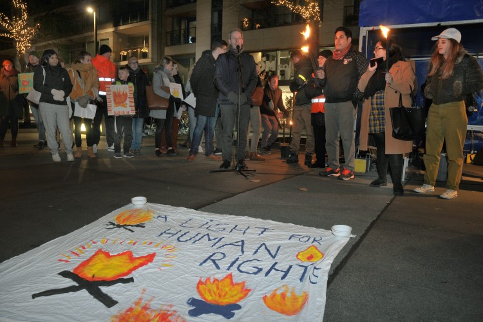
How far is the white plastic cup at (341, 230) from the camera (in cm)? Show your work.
Edges: (331, 229), (351, 231)
Actual size ≈ 15.1 cm
Apparent size = √((351 - 331)² + (231 - 229)²) = 20 px
Focal length ≈ 370 px
Distance from the camera = focal length × actual size / apparent size = 370 × 15.1 / 20 = 279.4 cm
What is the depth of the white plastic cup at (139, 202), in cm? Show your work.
Edges: (131, 202), (146, 202)
Actual size ≈ 14.4 cm
Apparent size = 146 - 131 = 15 px
Distance from the camera = focal length × actual size / apparent size = 370 × 14.4 / 15 = 355.2 cm
